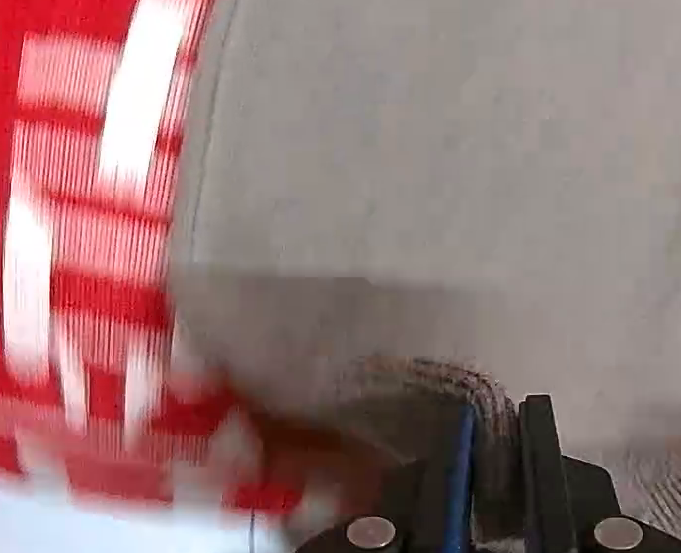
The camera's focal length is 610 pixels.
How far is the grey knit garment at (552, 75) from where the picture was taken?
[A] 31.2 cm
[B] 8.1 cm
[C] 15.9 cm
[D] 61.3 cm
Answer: [C] 15.9 cm
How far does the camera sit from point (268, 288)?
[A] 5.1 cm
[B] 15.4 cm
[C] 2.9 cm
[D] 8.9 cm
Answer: [B] 15.4 cm
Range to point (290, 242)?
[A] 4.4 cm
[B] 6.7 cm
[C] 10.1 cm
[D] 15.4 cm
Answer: [D] 15.4 cm
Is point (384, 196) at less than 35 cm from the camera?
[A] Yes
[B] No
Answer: [A] Yes
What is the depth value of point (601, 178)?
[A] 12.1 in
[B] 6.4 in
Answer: [B] 6.4 in
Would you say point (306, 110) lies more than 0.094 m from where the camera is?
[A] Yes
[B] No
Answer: [A] Yes
